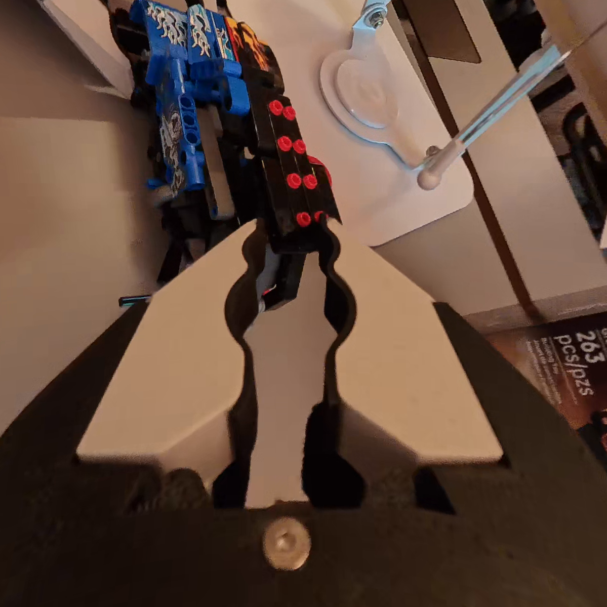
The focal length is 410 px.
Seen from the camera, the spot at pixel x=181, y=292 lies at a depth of 0.10 m.
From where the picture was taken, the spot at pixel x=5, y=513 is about 0.06 m away.
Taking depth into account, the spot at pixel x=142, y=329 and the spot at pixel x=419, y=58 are 0.41 m apart.
